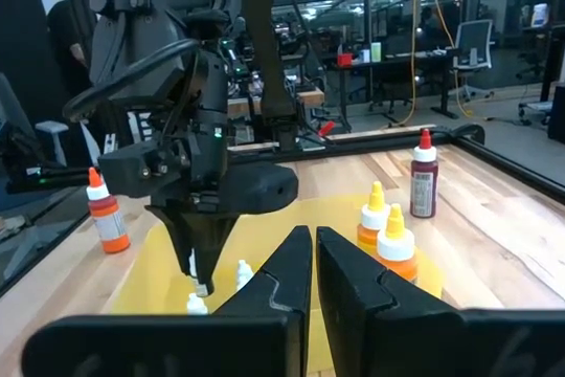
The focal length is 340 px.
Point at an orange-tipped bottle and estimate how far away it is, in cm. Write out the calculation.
Location: (396, 237)
Edges: (378, 247), (413, 242)
Apparent size = sqrt((413 - 378)^2 + (247 - 242)^2) = 35 px
Real size: about 2.5 cm
Depth = focal length * real size / apparent size = 340 * 2.5 / 35 = 24.3 cm
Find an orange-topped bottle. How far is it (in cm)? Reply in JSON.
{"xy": [375, 209], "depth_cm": 29.5}
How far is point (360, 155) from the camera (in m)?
0.753
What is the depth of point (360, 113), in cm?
436.0
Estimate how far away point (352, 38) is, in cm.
377.4
